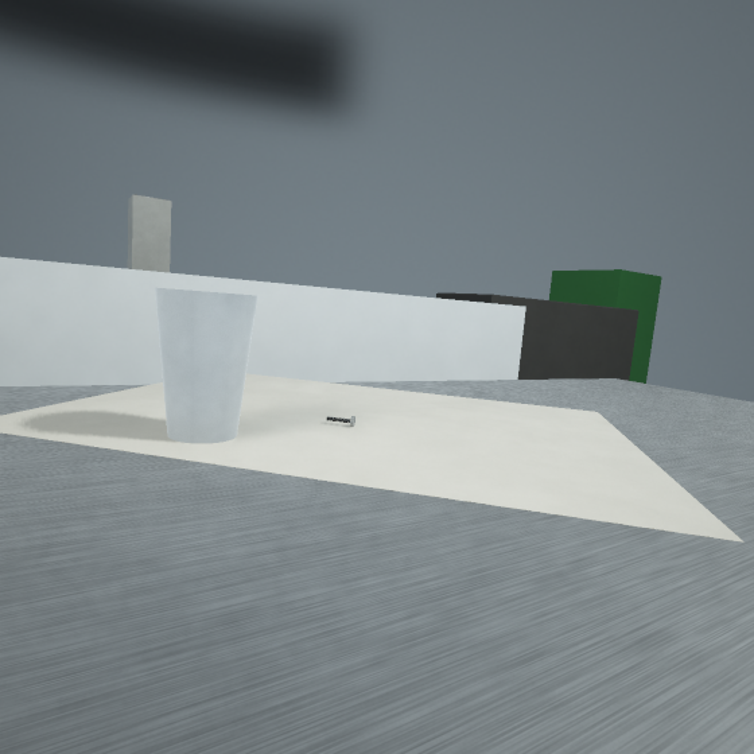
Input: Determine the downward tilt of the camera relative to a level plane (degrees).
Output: Approximately 8 deg.
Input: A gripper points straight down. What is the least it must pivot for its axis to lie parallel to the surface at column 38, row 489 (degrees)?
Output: Approximately 90 deg.
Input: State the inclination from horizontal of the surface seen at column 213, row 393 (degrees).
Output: Approximately 84 deg.
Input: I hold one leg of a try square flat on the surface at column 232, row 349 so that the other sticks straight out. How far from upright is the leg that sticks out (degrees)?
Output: Approximately 84 deg.
